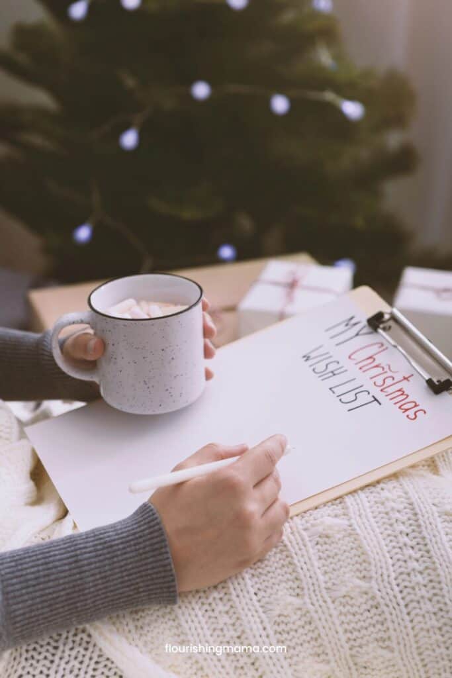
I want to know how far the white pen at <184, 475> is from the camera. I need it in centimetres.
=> Approximately 78.6 centimetres.
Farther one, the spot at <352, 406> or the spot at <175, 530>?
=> The spot at <352, 406>.
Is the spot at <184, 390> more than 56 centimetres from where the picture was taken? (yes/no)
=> Yes.
